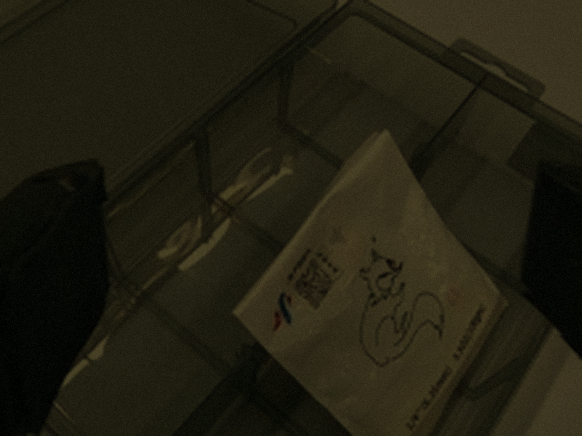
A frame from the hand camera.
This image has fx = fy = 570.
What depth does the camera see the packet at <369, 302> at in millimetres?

180 millimeters

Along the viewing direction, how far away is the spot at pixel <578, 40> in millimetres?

300 millimeters

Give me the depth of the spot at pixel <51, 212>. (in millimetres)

79 millimeters

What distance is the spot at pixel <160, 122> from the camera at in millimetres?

243 millimeters

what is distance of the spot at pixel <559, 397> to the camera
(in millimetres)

206 millimeters

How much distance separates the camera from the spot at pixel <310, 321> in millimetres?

170 millimeters

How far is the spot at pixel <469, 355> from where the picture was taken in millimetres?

198 millimeters

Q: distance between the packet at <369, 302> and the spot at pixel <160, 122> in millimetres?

122 millimeters

